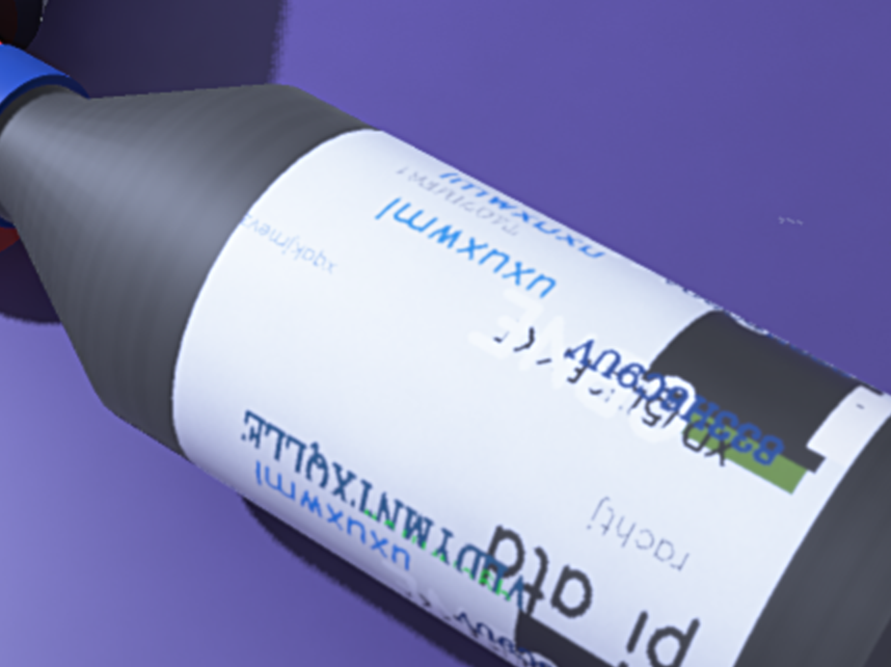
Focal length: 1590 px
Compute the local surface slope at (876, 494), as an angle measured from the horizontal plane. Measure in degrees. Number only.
5
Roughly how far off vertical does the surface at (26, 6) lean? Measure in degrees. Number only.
8
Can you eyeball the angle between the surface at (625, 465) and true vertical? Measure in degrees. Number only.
68
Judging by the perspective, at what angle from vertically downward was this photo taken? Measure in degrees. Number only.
35
